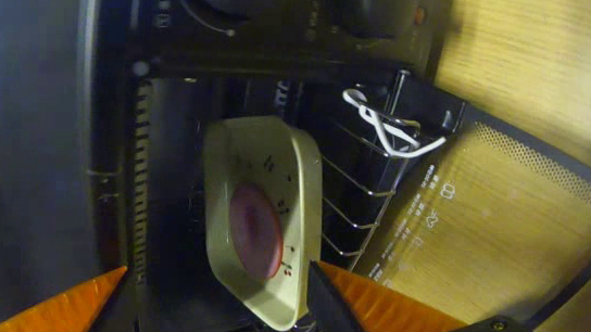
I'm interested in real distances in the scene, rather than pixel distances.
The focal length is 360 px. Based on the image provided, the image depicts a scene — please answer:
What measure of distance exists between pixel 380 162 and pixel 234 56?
0.106m

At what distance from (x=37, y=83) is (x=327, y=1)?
42.9 centimetres

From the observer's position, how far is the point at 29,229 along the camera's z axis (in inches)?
18.56

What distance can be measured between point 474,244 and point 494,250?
0.014m

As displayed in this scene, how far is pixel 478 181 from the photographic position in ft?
0.568

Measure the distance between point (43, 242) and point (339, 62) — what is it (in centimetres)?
62.2

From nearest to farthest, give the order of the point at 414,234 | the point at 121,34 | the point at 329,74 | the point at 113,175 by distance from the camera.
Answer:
1. the point at 121,34
2. the point at 113,175
3. the point at 329,74
4. the point at 414,234

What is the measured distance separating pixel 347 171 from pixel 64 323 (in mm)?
175

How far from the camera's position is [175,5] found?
0.099 m

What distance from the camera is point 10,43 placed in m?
0.312

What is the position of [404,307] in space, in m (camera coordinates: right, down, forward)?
(0.041, 0.057, 0.112)

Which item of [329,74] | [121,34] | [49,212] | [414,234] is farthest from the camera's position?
[49,212]

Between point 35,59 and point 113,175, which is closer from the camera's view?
point 113,175

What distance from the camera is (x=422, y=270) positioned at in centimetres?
20.6

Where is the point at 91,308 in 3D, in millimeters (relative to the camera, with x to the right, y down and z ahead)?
(-68, 61, 100)

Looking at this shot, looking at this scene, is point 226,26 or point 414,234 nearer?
point 226,26

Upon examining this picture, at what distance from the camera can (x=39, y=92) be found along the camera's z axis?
37.0cm

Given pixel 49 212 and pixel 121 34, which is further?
pixel 49 212

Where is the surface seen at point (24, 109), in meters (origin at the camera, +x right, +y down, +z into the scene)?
(-0.371, -0.082, 0.369)

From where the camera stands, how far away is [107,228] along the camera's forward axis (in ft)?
0.434

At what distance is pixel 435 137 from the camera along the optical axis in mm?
164

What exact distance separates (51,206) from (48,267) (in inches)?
7.26

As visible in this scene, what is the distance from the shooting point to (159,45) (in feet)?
0.343
